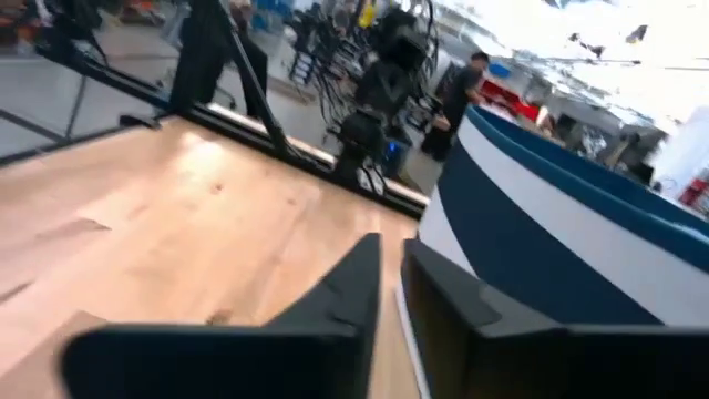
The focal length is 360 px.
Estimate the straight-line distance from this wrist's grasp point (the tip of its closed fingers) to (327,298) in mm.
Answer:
45

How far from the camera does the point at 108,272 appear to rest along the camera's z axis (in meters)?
0.325

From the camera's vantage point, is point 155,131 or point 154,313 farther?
point 155,131

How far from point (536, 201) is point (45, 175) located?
497mm

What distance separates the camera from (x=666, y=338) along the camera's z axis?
0.115 feet

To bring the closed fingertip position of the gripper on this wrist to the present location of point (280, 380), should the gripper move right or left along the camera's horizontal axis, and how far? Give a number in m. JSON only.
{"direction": "left", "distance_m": 0.018}

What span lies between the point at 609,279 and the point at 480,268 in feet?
0.352

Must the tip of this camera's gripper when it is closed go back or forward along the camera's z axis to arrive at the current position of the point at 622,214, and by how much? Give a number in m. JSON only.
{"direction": "forward", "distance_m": 0.067}

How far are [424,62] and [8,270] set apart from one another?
0.527 m

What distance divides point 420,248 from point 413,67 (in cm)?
47.5

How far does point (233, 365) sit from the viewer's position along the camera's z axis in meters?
0.035

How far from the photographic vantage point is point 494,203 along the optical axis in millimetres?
276

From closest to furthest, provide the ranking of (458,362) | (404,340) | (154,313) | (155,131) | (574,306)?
(458,362)
(574,306)
(154,313)
(404,340)
(155,131)

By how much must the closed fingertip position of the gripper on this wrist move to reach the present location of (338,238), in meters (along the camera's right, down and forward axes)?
(-0.038, 0.041, 0.451)

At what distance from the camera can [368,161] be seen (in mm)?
751

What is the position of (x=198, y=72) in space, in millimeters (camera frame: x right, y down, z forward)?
(-319, -260, 727)

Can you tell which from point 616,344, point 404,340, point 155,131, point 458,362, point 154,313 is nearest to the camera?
point 616,344

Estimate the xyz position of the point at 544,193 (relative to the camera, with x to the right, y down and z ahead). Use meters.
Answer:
(0.120, -0.005, 0.227)

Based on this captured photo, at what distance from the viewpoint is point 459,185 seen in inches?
13.15

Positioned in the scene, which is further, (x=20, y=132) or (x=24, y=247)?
(x=20, y=132)

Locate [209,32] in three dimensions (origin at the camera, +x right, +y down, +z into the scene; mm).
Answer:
(-290, -333, 708)

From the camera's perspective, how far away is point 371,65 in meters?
0.508

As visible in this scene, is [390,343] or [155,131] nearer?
[390,343]

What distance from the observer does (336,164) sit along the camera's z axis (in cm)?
75.3

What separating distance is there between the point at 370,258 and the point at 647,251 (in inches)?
6.00

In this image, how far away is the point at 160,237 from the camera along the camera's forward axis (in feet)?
1.292

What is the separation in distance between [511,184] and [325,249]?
311mm
